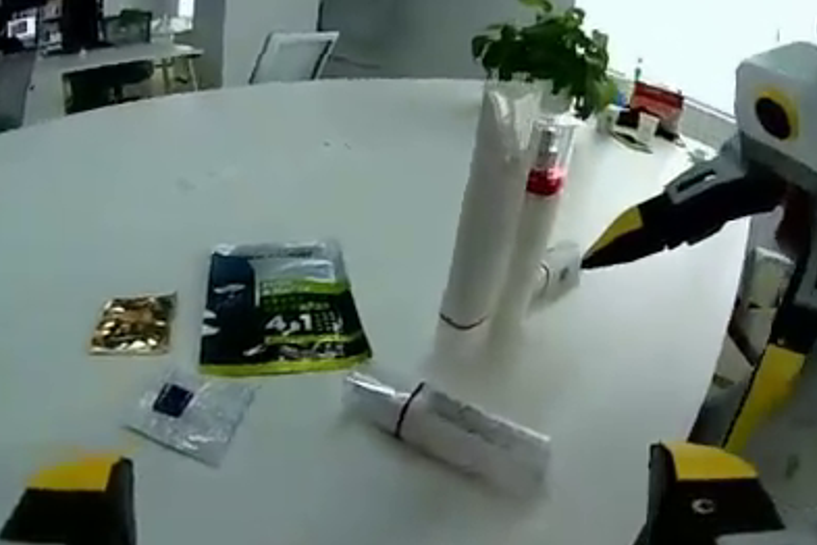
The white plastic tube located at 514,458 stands 2.9 cm high.
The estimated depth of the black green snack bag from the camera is 32.2 cm.
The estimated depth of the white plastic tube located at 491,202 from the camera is 23.7 cm.
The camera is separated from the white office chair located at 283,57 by 124.3 cm.
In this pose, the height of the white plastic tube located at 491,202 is 18.1 cm.
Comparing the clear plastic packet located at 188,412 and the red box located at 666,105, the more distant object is the red box.
